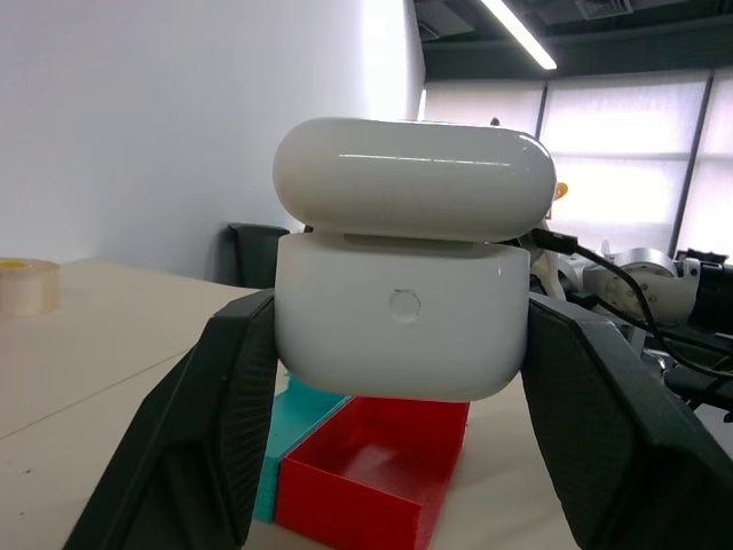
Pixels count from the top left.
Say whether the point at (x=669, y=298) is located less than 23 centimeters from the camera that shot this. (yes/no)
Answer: no
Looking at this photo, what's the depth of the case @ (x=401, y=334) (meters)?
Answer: 0.085 meters
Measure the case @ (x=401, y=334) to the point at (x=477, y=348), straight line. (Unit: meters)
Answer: 0.014 meters
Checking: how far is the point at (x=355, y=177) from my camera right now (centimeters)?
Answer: 7.7 centimeters
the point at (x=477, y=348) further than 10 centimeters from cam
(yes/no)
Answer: no
